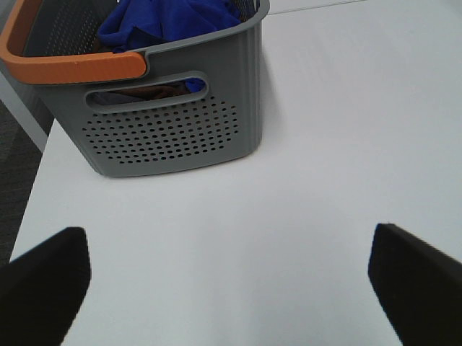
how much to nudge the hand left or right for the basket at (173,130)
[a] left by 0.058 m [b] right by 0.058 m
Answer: a
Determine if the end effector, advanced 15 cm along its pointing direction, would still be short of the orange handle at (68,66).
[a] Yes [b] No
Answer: a
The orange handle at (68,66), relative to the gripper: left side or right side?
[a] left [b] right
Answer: a
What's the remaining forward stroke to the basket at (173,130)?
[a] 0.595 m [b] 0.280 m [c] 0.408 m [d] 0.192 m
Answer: b
